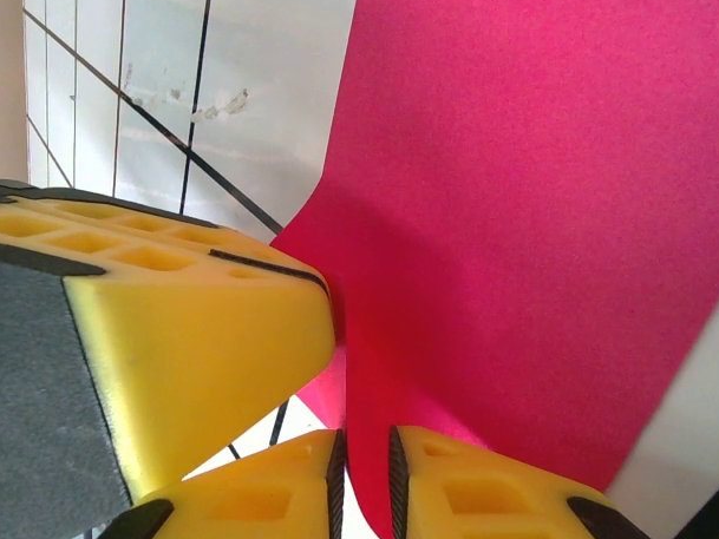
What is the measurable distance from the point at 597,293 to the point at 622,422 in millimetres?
22

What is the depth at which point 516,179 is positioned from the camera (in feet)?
0.290

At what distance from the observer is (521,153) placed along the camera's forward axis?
0.287 feet

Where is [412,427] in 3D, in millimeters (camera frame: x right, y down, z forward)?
(10, 29, 86)

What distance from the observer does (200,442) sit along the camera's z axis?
0.071 meters

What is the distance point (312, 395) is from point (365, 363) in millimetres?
29

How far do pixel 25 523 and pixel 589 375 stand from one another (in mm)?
93

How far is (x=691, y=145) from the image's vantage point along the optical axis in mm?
68

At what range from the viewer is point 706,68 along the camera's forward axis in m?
0.066

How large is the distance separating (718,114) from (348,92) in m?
0.081

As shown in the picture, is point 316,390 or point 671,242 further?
point 316,390

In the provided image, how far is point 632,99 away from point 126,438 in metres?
0.091

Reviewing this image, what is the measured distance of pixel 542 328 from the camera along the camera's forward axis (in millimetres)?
87

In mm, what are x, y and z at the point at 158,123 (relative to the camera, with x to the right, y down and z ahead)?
(-95, -69, 220)

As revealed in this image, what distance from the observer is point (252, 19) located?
152 mm

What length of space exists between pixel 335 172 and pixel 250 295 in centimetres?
6.4

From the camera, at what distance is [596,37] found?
0.076 meters

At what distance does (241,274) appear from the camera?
0.080 meters

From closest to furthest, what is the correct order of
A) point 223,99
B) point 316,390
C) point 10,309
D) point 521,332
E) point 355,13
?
1. point 10,309
2. point 521,332
3. point 355,13
4. point 316,390
5. point 223,99

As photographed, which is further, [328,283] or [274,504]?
[328,283]

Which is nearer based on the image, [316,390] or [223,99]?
[316,390]

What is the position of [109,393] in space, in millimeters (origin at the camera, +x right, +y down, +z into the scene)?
(-34, 17, 63)

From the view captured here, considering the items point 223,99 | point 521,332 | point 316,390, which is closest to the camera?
point 521,332
